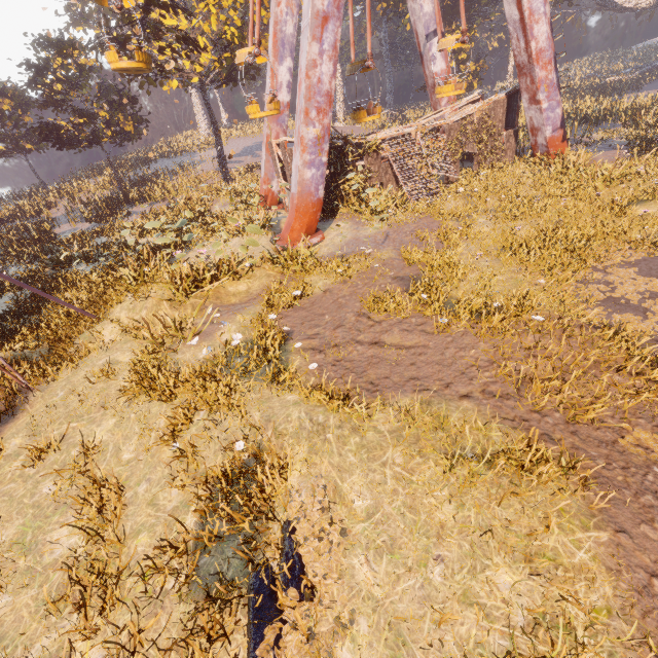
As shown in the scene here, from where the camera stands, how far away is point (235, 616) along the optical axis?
155 inches

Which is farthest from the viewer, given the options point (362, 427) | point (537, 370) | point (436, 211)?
point (436, 211)

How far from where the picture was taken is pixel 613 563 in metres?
3.62

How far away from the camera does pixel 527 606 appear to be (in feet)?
11.4

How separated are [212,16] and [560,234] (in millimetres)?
24908

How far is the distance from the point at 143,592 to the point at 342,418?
3571 mm

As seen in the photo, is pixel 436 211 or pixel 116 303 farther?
pixel 436 211

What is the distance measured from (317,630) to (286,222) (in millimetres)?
14809

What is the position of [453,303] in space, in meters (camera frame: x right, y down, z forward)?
(3.10, -0.63, 8.17)

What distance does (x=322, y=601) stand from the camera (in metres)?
3.92

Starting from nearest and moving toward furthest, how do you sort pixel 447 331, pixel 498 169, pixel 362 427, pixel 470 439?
pixel 470 439 → pixel 362 427 → pixel 447 331 → pixel 498 169

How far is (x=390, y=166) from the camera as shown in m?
17.9

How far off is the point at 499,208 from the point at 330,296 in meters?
10.0

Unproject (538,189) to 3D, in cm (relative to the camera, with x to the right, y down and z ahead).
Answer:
(950, -633, 1494)

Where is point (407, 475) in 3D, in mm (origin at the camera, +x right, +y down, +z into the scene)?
(1123, 2093, 4699)

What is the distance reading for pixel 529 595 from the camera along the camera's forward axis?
3.53 meters

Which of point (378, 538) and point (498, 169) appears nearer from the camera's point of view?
point (378, 538)

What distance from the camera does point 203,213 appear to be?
2217 centimetres

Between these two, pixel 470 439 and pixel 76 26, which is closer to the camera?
pixel 470 439

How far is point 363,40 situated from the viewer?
226ft

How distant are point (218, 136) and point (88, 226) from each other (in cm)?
1250

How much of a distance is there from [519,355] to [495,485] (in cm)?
329

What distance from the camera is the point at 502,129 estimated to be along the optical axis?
1914 cm
